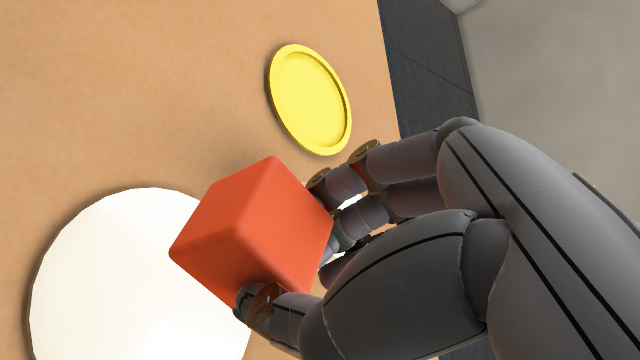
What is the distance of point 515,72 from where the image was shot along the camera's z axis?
273.0 centimetres

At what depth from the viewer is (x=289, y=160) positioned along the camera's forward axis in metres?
0.42

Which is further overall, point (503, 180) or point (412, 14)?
point (412, 14)

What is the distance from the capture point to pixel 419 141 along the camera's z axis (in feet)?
0.42

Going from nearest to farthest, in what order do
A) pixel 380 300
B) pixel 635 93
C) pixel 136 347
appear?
pixel 380 300 < pixel 136 347 < pixel 635 93

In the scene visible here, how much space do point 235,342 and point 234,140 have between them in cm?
16.0

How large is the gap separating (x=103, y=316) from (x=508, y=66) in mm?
2921

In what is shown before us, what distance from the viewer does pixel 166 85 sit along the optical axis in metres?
0.34

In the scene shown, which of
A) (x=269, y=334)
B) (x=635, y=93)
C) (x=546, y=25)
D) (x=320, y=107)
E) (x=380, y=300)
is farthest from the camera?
(x=546, y=25)

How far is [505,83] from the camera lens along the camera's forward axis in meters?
2.76

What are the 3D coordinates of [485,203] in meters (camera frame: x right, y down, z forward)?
(0.031, 0.004, 0.085)

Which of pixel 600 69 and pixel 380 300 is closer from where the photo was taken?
pixel 380 300

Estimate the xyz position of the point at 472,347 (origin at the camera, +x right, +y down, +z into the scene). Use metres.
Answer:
(0.692, 0.760, 2.037)

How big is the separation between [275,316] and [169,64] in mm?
283

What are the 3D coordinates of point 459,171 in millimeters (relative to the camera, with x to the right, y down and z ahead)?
(30, -2, 97)

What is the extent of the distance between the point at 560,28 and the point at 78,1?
112.26 inches

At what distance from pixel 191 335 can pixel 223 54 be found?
0.766 ft

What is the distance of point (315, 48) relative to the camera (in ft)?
1.63

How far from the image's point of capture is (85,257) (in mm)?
258

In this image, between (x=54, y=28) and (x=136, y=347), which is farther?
(x=54, y=28)

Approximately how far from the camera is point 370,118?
54.4cm

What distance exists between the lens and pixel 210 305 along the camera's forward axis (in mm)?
309

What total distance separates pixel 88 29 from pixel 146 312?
0.19m
